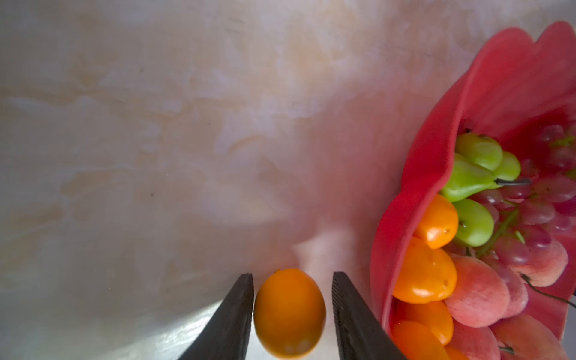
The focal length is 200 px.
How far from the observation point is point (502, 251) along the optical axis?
0.488 feet

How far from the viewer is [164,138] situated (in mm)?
79

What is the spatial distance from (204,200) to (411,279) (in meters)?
0.113

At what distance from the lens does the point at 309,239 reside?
113 mm

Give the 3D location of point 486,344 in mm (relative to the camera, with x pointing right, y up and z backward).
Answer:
(133, -110, -136)

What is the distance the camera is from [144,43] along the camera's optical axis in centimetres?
7.4

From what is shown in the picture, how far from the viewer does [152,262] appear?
0.082 metres

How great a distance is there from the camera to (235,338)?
0.070 m

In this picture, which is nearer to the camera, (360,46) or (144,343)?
(144,343)

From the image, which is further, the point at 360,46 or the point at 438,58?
the point at 438,58

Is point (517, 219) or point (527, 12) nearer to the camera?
point (517, 219)

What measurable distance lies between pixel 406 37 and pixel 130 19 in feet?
0.476

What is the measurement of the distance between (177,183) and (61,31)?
0.187 ft

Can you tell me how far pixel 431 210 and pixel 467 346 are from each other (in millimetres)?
100

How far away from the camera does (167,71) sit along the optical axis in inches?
3.05

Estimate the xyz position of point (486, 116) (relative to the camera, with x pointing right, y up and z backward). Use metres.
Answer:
(0.140, 0.037, -0.144)

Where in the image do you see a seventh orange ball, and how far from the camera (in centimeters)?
[290,313], 8.0 centimeters

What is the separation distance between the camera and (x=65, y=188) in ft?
0.226
